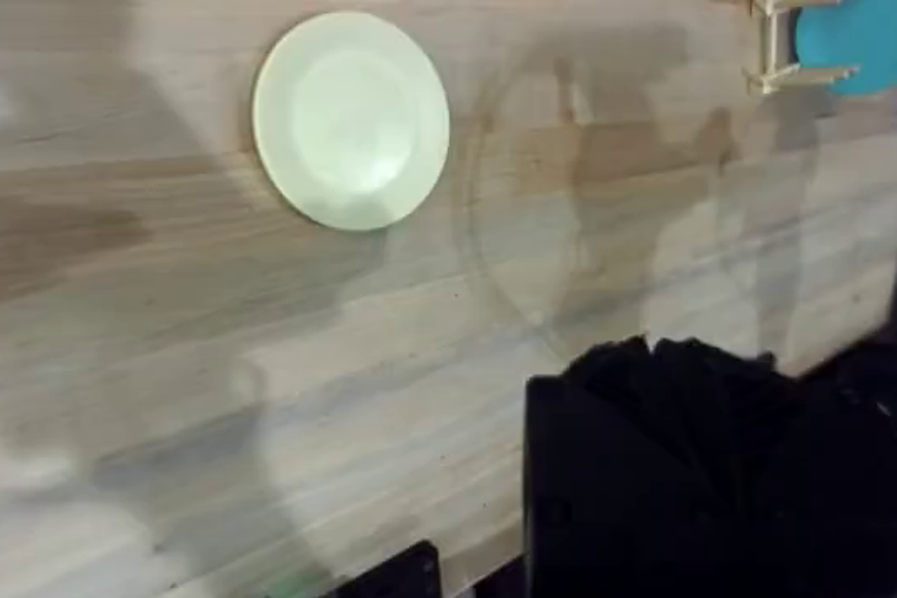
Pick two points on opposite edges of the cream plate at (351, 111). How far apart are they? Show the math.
Real size: about 11.2 cm
Opposite edges: (254, 121), (448, 121)
Size in pixels = 448 - 254 = 194 px
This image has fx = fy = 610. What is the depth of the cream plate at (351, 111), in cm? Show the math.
Depth = focal length * real size / size in pixels = 610 * 11.2 / 194 = 35.2 cm
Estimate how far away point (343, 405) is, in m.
0.379
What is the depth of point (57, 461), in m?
0.286
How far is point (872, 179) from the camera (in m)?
0.826
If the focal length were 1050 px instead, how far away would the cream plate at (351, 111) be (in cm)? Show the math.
Depth = focal length * real size / size in pixels = 1050 * 11.2 / 194 = 60.6 cm
